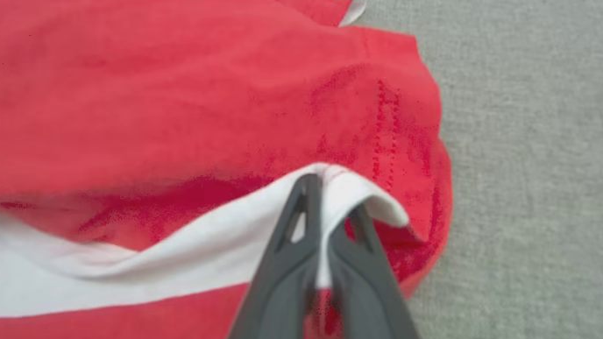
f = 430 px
**Question:** What's nearer the camera in this picture, the surface at (480, 46) or the surface at (288, 140)?
A) the surface at (288, 140) B) the surface at (480, 46)
**Answer:** A

**Question:** please estimate depth for the surface at (79, 147)
A) 0.118m B) 0.062m
**Answer:** A

**Question:** Compare the depth of the surface at (0, 286) and the surface at (398, 11); which is closer to the camera?
A) the surface at (398, 11) B) the surface at (0, 286)
**Answer:** B

